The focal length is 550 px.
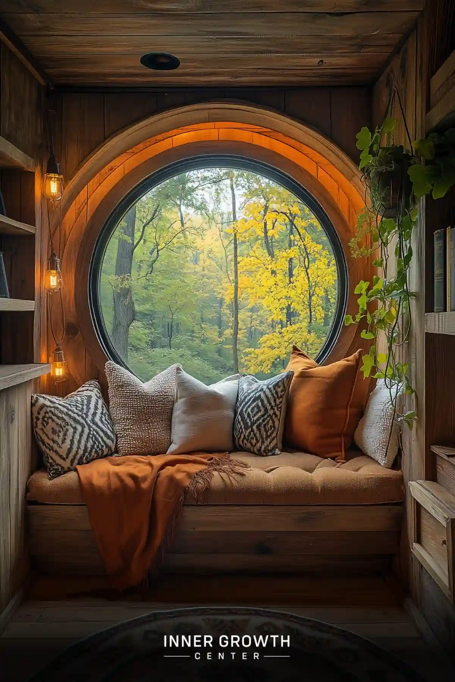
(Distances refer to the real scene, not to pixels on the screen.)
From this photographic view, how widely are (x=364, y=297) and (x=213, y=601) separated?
1.62 metres

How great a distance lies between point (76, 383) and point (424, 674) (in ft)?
7.39

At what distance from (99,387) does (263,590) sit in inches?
56.7

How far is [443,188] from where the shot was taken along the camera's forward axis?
6.97ft

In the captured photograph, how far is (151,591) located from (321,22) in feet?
8.64

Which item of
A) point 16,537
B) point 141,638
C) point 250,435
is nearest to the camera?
point 141,638

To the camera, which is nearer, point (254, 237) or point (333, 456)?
point (333, 456)

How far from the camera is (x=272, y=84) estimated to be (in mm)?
3034

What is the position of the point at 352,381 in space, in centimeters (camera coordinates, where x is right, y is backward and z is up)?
(66, -290, -22)

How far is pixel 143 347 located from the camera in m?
3.70

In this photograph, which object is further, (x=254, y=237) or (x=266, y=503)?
(x=254, y=237)

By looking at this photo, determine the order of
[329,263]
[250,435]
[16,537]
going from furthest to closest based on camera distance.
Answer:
[329,263] > [250,435] > [16,537]

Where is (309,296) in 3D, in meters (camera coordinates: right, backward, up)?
(0.53, -3.60, 0.29)

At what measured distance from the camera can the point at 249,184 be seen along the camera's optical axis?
357cm

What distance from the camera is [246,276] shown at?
3.72 meters

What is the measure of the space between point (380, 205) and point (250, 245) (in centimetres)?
134

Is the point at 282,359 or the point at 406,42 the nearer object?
the point at 406,42

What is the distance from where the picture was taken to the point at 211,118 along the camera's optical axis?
3.14 meters

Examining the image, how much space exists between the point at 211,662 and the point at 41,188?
7.82ft

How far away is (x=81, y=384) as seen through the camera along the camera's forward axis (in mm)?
3242

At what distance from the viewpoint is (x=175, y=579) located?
8.48 ft

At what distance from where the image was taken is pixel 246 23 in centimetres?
240

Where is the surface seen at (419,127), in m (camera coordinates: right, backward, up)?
(0.82, -2.34, 0.91)
